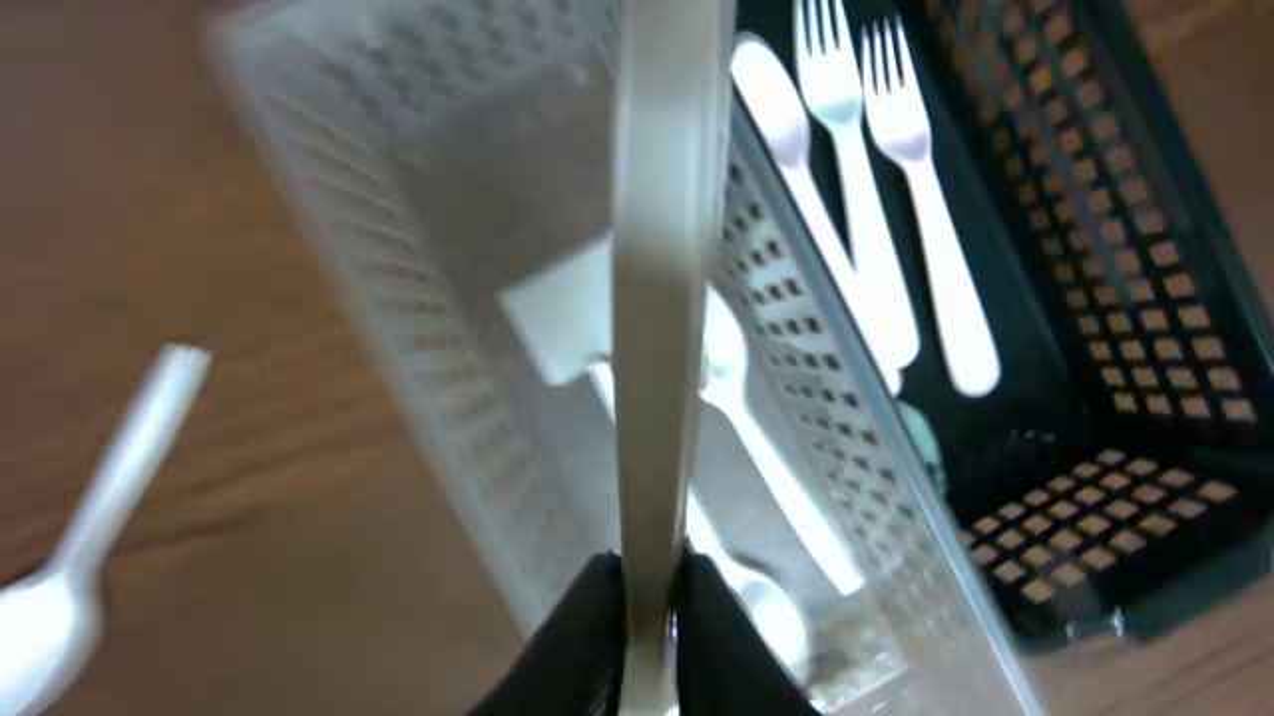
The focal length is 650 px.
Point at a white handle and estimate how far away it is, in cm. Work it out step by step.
Pixel: (970, 355)
Edge pixels: (914, 166), (982, 395)
Size in pixels = sqrt((982 - 914)**2 + (395 - 166)**2) = 239 px
Real size ~ 10.2 cm
Depth = focal length * real size / size in pixels = 650 * 10.2 / 239 = 27.7 cm
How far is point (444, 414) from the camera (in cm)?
20.1
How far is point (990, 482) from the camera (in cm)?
27.6
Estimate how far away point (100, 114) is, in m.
0.263
